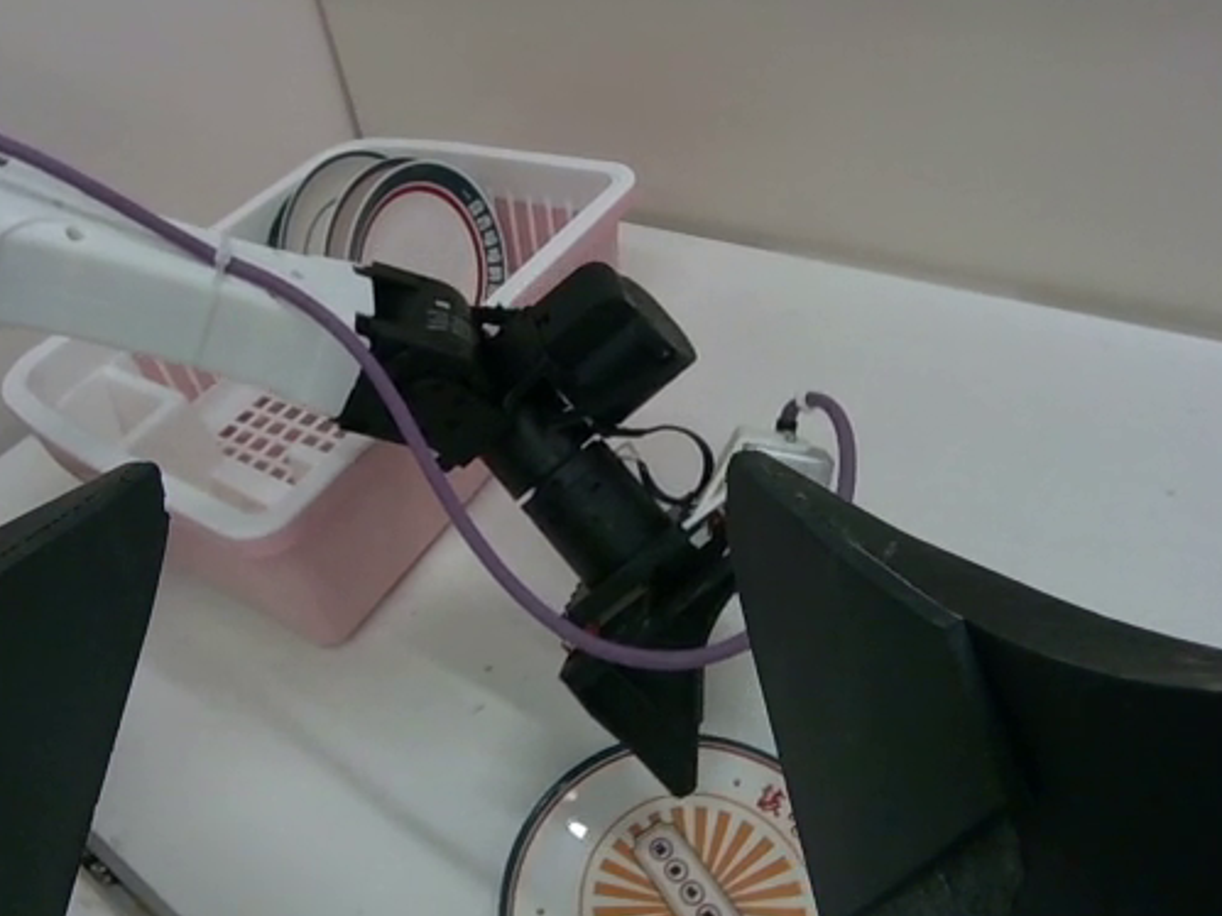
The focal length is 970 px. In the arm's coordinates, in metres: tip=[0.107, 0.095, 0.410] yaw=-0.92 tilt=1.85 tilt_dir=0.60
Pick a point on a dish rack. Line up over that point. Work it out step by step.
Dish rack: pixel (285, 510)
Where the gripper would land: below the picture
Gap right in the picture ≈ -0.150 m
Gap up in the picture ≈ 0.272 m
Picture right, in the arm's axes = (cos(yaw), sin(yaw)) = (cos(-0.92), sin(-0.92)) = (0.606, -0.796)
Picture up, in the arm's axes = (-sin(yaw), cos(yaw)) = (0.796, 0.606)
Move = gap right * picture right + gap up * picture up = -0.150 * (0.606, -0.796) + 0.272 * (0.796, 0.606) = (0.126, 0.284) m
Goal = tip + move = (0.107, 0.095) + (0.126, 0.284) = (0.233, 0.379) m
Length of the move = sqrt(0.126^2 + 0.284^2) = 0.311 m
Lined up before the move (within 0.02 m)? 0.311 >= 0.02, so no
